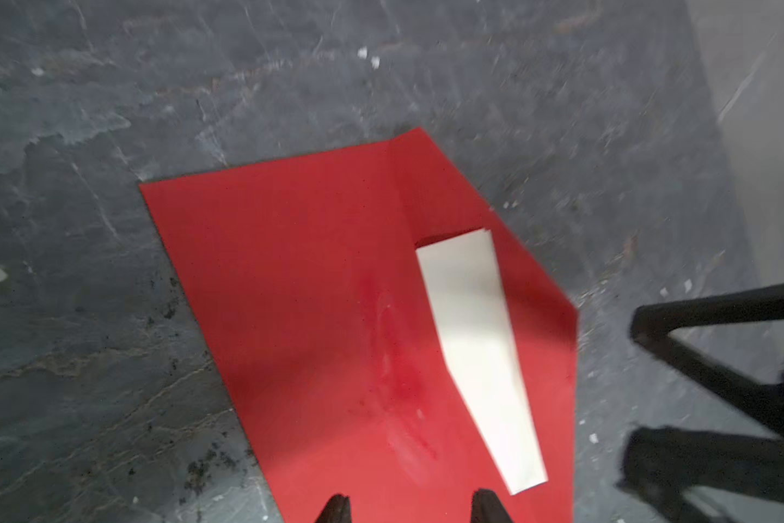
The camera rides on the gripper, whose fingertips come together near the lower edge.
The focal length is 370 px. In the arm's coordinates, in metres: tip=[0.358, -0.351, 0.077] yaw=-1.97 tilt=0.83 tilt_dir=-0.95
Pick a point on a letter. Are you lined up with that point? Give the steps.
Letter: at (478, 348)
Going straight down, the gripper lands at: (328, 473)
Offset right in the picture ≈ 0.076 m
Offset up in the picture ≈ 0.051 m
Picture right, in the arm's axes = (cos(yaw), sin(yaw)) = (cos(-1.97), sin(-1.97)) = (-0.389, -0.921)
Picture up, in the arm's axes = (-sin(yaw), cos(yaw)) = (0.921, -0.389)
Move = offset right × picture right + offset up × picture up = 0.076 × (-0.389, -0.921) + 0.051 × (0.921, -0.389) = (0.017, -0.090) m
New position = tip + move = (0.358, -0.351) + (0.017, -0.090) = (0.375, -0.441) m
Length of the move = √(0.017² + (-0.090)²) = 0.092 m
Lined up (within 0.02 m)? 0.092 ≥ 0.02, so no
